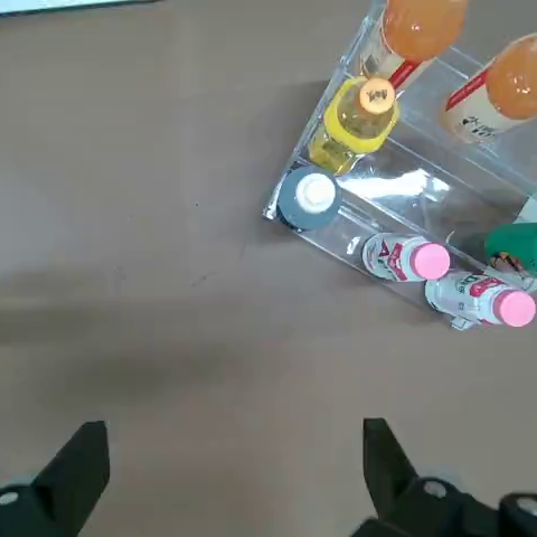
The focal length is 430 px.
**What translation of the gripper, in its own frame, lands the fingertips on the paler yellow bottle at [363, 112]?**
8.9 centimeters right; 15.9 centimeters up; 21.5 centimeters forward

